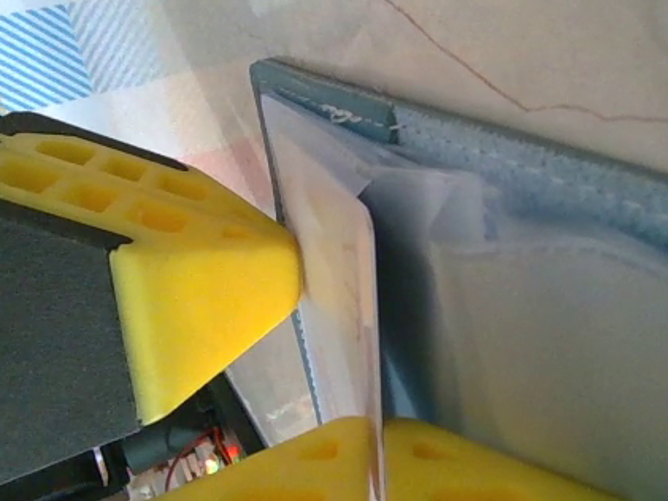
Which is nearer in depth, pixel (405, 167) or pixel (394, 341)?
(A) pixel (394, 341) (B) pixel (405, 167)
B

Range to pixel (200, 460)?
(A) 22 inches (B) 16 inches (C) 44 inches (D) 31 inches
B

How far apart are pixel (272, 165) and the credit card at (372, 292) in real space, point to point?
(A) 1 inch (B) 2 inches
B

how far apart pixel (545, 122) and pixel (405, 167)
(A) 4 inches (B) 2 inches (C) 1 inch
C

